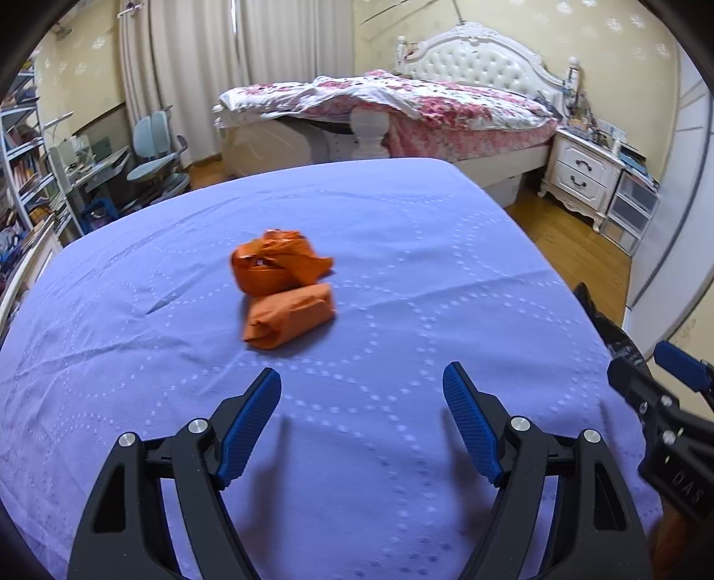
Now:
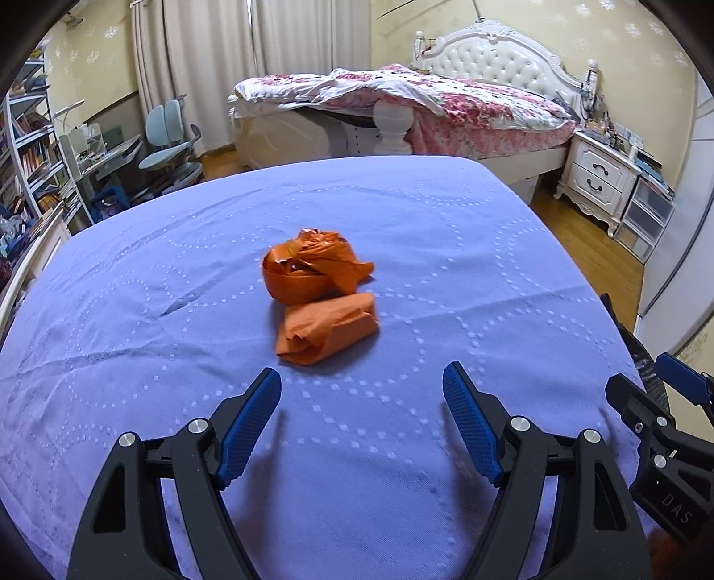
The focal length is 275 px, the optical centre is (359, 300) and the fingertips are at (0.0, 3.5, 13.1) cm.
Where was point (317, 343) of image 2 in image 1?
[277, 328]
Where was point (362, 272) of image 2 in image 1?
[321, 266]
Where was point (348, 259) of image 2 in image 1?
[305, 253]
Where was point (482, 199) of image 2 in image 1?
[446, 196]
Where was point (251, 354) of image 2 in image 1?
[224, 342]
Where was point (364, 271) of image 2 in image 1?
[324, 265]
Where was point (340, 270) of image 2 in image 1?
[297, 263]
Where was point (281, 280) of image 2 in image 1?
[247, 274]
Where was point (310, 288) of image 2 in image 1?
[273, 281]
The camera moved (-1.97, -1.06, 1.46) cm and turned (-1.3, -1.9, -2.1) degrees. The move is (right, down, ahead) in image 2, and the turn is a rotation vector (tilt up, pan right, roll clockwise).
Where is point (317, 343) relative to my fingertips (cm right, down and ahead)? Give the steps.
Same point in image 1: (277, 328)
Lens distortion: too large to triangulate
Estimated depth ≈ 12.9 cm
Right of the camera = (x − centre x) × depth ÷ focal length = (317 − 359) × 12.9 ÷ 275 = -2.0 cm
Down from the camera = (y − centre y) × depth ÷ focal length = (343 − 300) × 12.9 ÷ 275 = 2.0 cm
From the fingertips = (right, down, depth) − fingertips = (-2.0, 2.0, 12.9) − (0.0, 3.5, 13.1) = (-2.0, -1.5, -0.2) cm
Is that point where the fingertips would close? maybe
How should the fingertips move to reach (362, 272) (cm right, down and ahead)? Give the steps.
Same point in image 1: (321, 266)
Lens distortion: small
With the camera's turn undone = (321, 266) rotated by (1.3, 1.9, 2.1) degrees = (332, 259)
Parallax in x = 332 − 362 = -30 px
Pixels from centre = 332 − 359 = -27 px
Depth = (focal length × move right − pixels from centre × move ahead) ÷ parallax = (275 × (-1.97) − (-27) × 1.46) ÷ (-30) = (-541.75 − (-39.42)) ÷ (-30) = -502.33 ÷ (-30) = 16.7 cm
Right of the camera = (x − centre x) × depth ÷ focal length = (362 − 359) × 16.7 ÷ 275 = 0.2 cm
Down from the camera = (y − centre y) × depth ÷ focal length = (272 − 300) × 16.7 ÷ 275 = -1.7 cm
From the fingertips = (right, down, depth) − fingertips = (0.2, -1.7, 16.7) − (0.0, 3.5, 13.1) = (0.2, -5.2, 3.6) cm
Is that point where the fingertips would close? no
